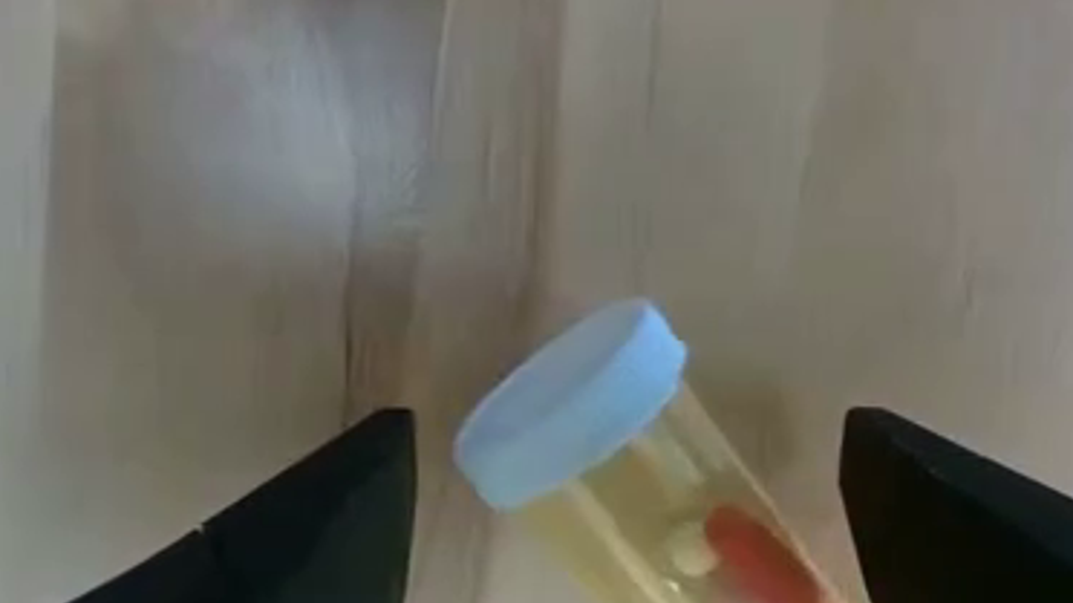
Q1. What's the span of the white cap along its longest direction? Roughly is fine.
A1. 28 millimeters

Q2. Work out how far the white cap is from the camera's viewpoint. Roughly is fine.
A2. 100 millimeters

